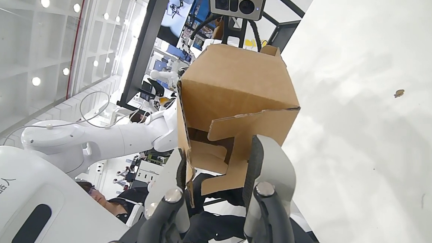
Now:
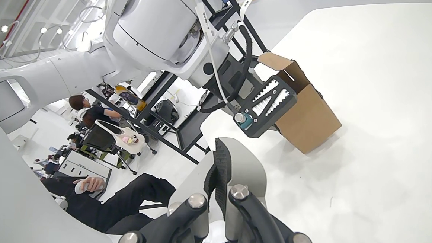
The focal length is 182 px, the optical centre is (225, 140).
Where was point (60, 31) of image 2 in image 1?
[108, 59]
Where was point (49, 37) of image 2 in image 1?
[102, 67]
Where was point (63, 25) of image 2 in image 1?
[109, 53]
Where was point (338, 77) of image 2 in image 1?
[406, 23]
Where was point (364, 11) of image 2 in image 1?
out of view
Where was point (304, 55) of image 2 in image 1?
[351, 5]
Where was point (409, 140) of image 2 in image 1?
out of view
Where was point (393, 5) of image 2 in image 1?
out of view
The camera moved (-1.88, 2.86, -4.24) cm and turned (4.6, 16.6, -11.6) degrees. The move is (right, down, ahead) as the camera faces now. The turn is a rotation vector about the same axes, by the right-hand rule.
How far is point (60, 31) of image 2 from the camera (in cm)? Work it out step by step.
In image 1: (108, 59)
Lens distortion: too large to triangulate
Depth by eye ~ 374.9 cm
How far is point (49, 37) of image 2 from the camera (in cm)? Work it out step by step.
In image 1: (102, 67)
Lens distortion: too large to triangulate
Depth by eye ~ 375.0 cm
